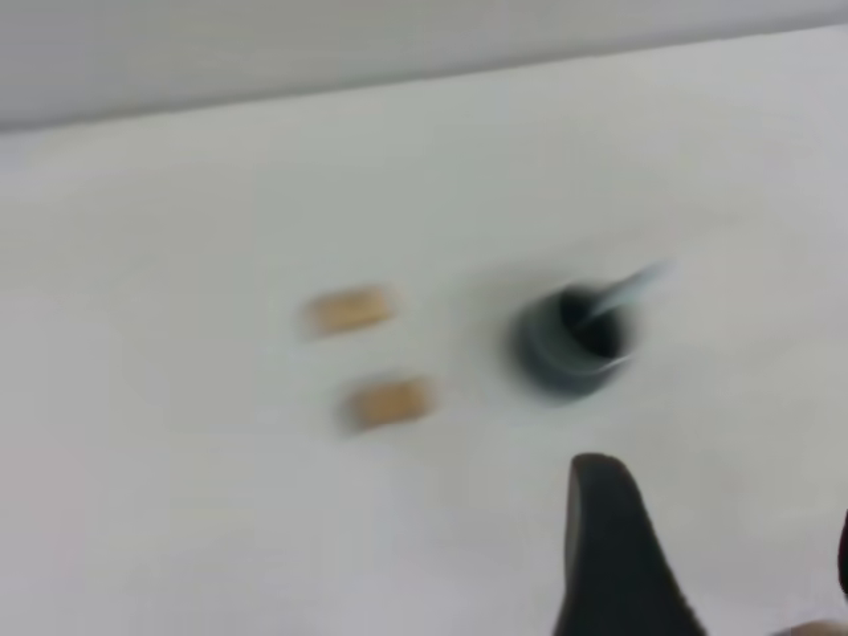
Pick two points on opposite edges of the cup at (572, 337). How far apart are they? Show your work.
Physical span ≈ 8.9 cm
Edge pixels: (536, 301), (612, 376)
Span in the image = √((612 - 536)² + (376 - 301)²) = 107 px
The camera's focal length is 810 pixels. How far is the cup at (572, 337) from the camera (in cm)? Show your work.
Depth = focal length × physical span / span in the image = 810 × 8.9 / 107 = 67.4 cm
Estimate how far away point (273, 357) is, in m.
0.67
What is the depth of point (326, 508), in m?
0.63
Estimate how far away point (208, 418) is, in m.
0.64
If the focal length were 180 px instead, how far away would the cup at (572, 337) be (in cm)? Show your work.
Depth = focal length × physical span / span in the image = 180 × 8.9 / 107 = 15.0 cm
